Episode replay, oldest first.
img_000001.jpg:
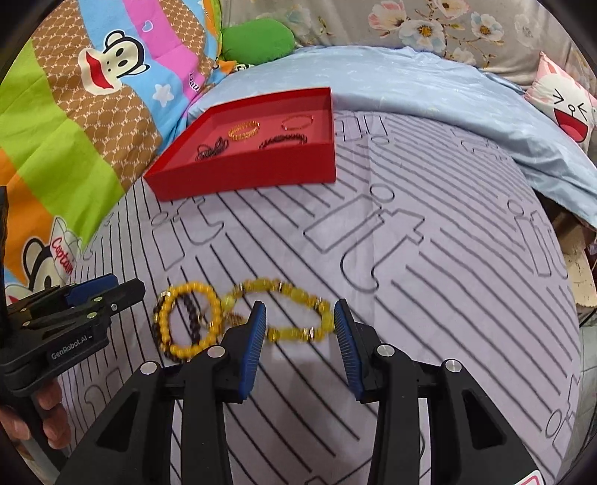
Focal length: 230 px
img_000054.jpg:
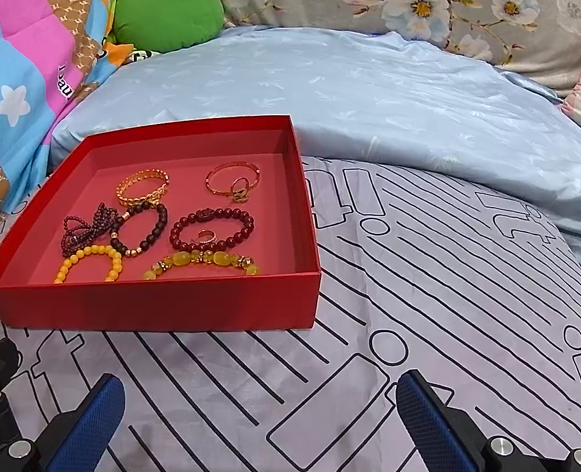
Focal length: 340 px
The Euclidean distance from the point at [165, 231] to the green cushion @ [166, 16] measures 83.2 centimetres.
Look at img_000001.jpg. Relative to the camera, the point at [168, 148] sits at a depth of 28.1 centimetres.
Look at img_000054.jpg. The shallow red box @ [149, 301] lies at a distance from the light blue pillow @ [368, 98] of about 42.5 centimetres.
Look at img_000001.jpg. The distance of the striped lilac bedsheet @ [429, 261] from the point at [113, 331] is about 30.6 centimetres.
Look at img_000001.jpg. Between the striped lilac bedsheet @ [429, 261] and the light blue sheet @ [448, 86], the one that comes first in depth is the striped lilac bedsheet.
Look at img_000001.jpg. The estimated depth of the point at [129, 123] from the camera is 31.3 centimetres.
